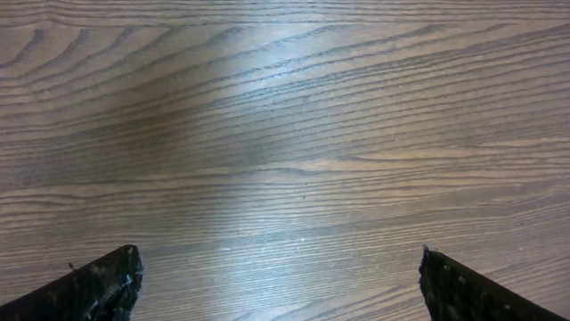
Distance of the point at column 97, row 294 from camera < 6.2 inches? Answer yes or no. Yes.
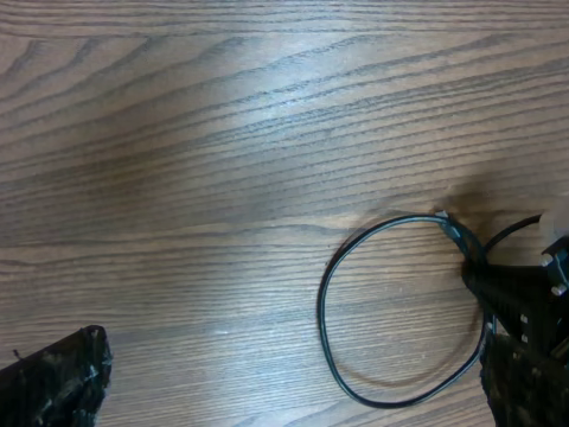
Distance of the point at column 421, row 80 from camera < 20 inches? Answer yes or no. Yes.
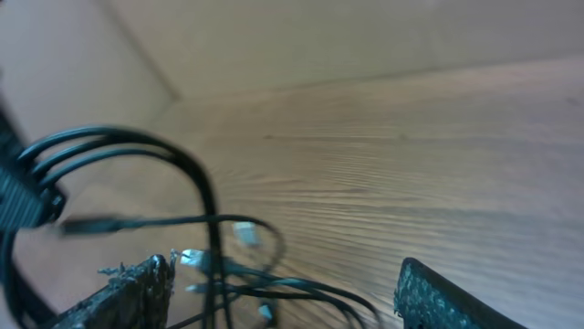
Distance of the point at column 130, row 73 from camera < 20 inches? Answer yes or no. No.
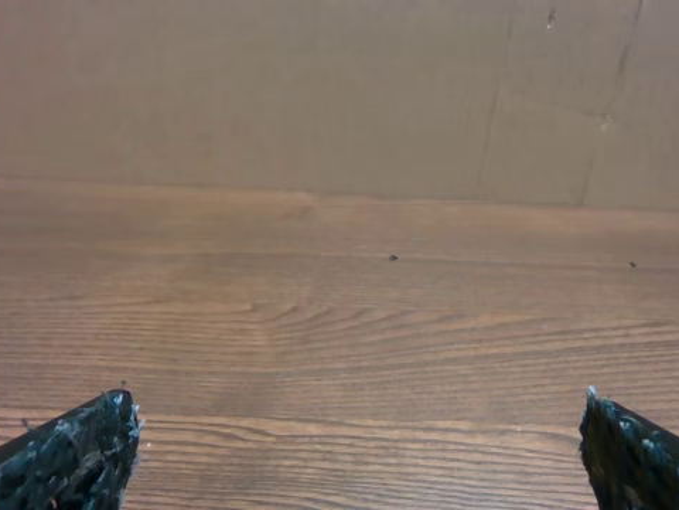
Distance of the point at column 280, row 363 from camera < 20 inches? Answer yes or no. Yes.
